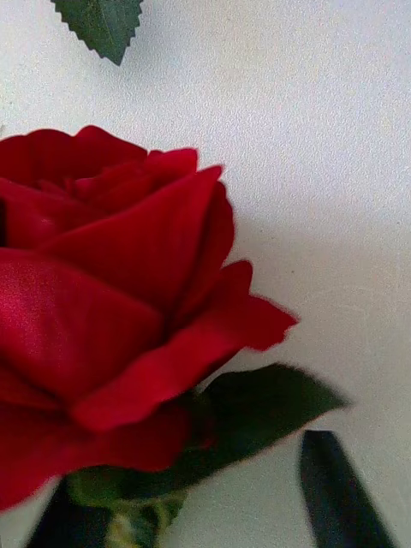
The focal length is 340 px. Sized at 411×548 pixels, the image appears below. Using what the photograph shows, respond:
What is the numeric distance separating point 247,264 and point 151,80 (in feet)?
0.236

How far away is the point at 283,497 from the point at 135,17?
0.159 meters

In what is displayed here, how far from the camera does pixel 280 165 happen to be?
0.113 m

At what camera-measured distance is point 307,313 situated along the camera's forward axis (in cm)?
11.0

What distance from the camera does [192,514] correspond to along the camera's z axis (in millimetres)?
110

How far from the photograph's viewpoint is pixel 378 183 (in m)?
0.111

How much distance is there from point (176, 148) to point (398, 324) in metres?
0.094

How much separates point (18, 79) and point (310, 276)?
123mm

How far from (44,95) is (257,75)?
75 mm

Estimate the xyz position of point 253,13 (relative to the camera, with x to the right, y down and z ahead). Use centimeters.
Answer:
(1.8, -9.1, 11.5)

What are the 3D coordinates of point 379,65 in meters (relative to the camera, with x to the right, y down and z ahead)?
(0.060, -0.071, 0.112)

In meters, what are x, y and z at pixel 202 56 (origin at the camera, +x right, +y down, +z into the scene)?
(0.000, -0.075, 0.115)

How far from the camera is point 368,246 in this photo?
11.0 cm

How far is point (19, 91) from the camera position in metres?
0.118

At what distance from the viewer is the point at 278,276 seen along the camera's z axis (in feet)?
0.365

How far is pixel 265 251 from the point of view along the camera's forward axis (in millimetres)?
112

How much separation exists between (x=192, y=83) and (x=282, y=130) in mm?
35

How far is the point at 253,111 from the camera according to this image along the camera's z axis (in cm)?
11.4
